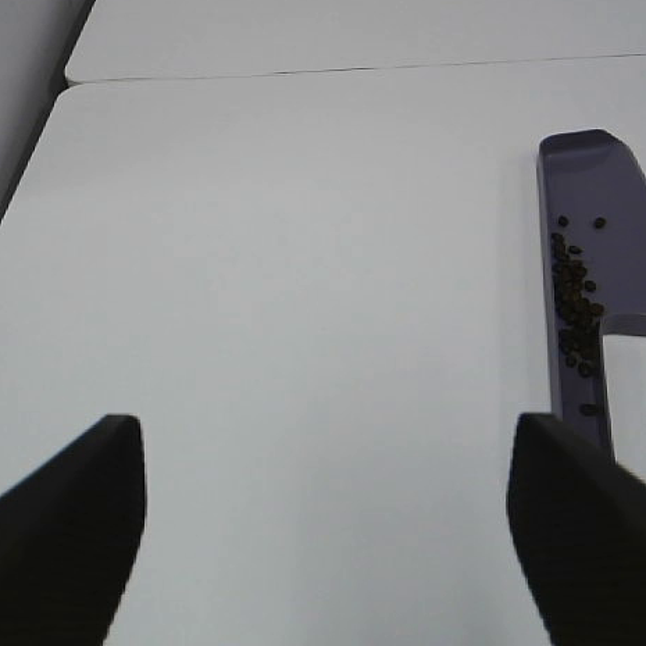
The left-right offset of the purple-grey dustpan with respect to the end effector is 22.3 centimeters to the right.
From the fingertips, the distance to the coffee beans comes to 38.7 centimeters.
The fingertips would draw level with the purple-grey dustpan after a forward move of 36.8 centimeters.
